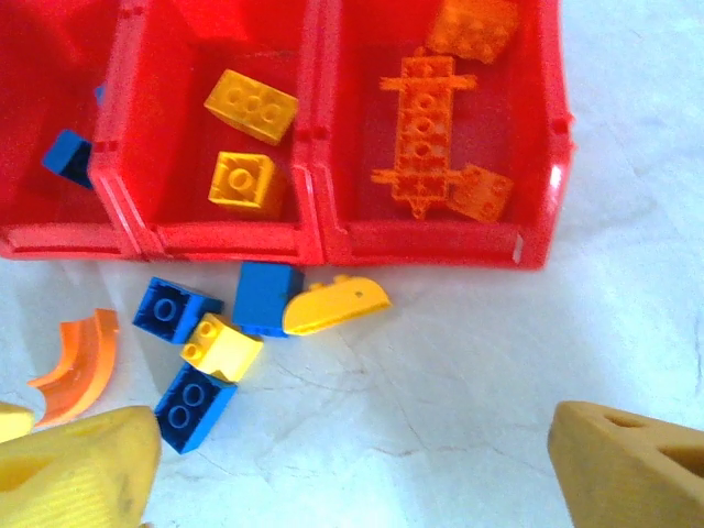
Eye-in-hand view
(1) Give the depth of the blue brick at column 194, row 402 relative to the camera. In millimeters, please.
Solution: 267 mm
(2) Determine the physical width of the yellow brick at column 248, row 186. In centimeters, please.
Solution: 4.4 cm
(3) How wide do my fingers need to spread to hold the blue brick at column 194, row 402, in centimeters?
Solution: 3.5 cm
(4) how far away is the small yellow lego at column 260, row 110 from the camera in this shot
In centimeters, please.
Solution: 29.2 cm
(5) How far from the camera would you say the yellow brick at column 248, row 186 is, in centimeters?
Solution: 25.9 cm
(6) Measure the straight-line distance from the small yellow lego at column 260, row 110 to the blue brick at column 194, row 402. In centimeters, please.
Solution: 19.5 cm
